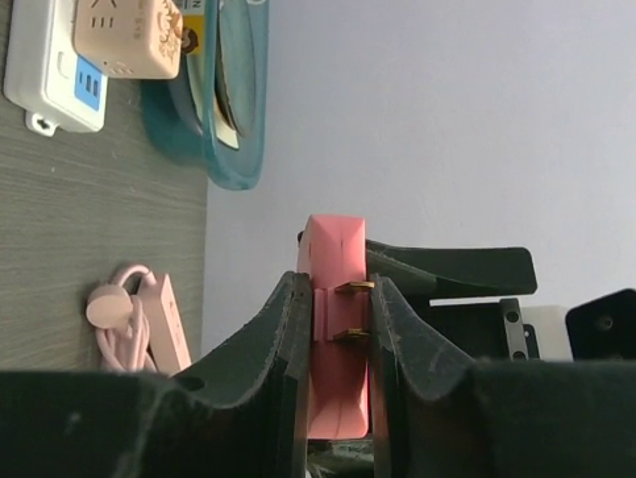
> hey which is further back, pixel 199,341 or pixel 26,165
pixel 199,341
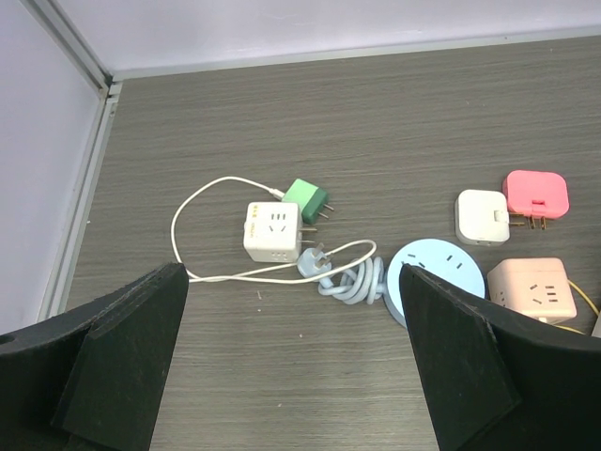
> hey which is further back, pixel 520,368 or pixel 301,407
pixel 301,407
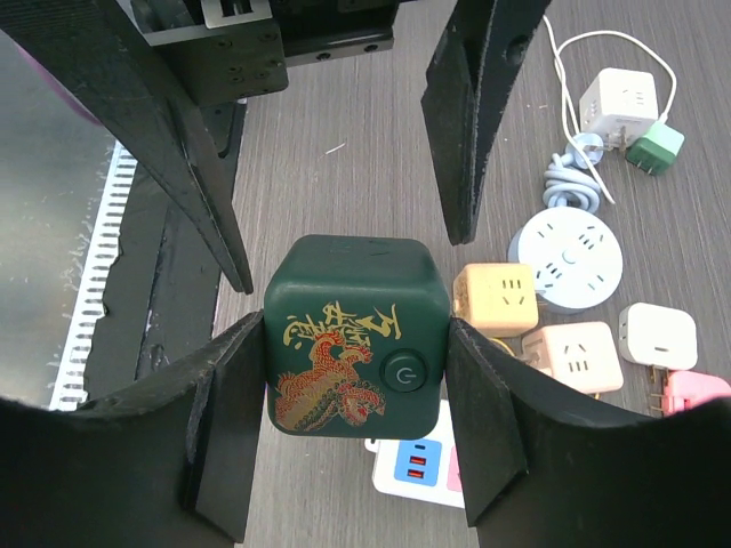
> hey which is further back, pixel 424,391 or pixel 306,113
pixel 306,113
